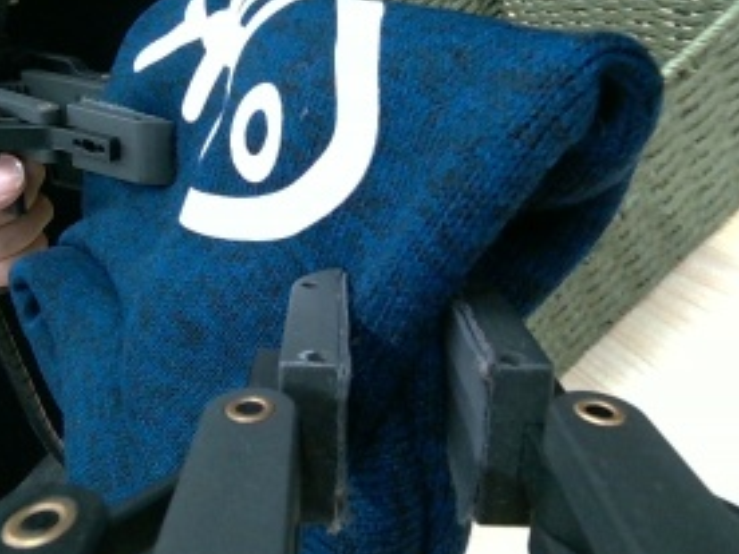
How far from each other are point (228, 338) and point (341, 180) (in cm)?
3.9

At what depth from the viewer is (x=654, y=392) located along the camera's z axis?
0.295m

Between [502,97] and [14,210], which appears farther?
[14,210]

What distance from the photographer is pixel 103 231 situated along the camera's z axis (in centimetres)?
20.5

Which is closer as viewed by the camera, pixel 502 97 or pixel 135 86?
pixel 502 97

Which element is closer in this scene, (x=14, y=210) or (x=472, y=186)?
(x=472, y=186)

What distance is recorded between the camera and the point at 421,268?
87mm

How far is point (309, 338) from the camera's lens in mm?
78

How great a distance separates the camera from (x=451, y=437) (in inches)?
3.60

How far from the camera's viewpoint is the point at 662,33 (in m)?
0.380

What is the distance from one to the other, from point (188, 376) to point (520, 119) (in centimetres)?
8.3

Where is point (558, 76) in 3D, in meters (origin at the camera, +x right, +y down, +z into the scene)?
(0.026, -0.028, 0.082)

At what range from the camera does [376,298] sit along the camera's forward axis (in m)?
0.091

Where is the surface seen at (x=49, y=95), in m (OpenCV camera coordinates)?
(-0.135, -0.077, 0.234)

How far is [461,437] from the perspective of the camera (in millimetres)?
87

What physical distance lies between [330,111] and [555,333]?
0.713ft

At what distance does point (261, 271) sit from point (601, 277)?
0.731 feet

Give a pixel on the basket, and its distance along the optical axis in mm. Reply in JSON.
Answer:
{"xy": [702, 100], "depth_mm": 268}
